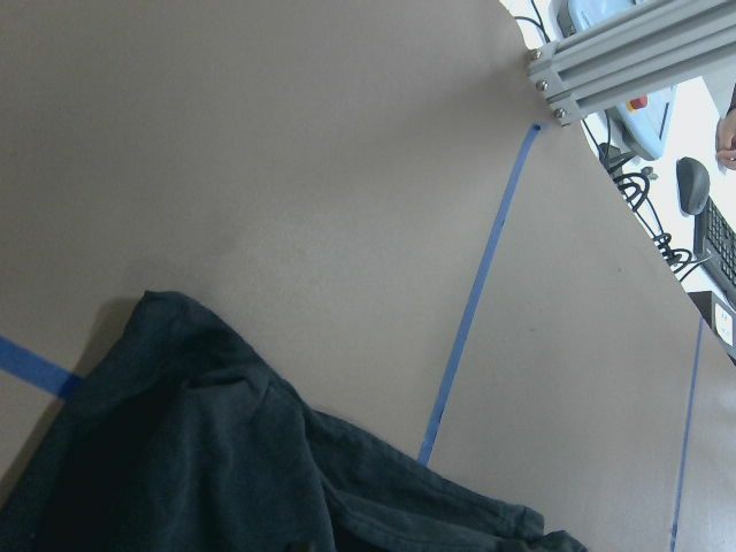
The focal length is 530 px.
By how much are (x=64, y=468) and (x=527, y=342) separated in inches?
12.74

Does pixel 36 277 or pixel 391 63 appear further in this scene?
pixel 391 63

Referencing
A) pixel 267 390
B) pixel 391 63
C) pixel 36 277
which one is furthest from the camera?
pixel 391 63

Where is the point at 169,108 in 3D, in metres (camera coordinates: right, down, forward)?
(-0.093, -0.079, 0.249)

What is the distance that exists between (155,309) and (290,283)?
74 millimetres

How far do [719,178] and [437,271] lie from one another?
1060mm

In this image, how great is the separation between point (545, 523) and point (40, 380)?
14.31 inches

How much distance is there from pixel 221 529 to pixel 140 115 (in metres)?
0.19

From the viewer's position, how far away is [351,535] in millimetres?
275

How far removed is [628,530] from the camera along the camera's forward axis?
0.50 meters

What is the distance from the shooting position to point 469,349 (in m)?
0.37

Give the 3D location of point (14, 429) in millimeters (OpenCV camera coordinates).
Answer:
(-131, 56, 197)

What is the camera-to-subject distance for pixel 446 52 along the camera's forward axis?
1.282 feet

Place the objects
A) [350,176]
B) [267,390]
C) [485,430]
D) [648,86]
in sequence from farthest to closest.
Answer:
[648,86]
[485,430]
[350,176]
[267,390]

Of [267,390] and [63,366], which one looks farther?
[267,390]

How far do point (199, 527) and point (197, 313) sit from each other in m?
0.09

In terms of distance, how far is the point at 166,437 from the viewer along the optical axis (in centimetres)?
22.4

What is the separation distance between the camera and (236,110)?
0.27 m

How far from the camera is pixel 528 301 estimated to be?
427 mm

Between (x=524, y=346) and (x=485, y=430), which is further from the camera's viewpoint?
(x=524, y=346)

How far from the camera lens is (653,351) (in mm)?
577

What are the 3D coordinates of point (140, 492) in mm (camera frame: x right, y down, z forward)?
(-92, 86, 215)

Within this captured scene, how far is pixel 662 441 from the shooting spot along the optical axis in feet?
1.87
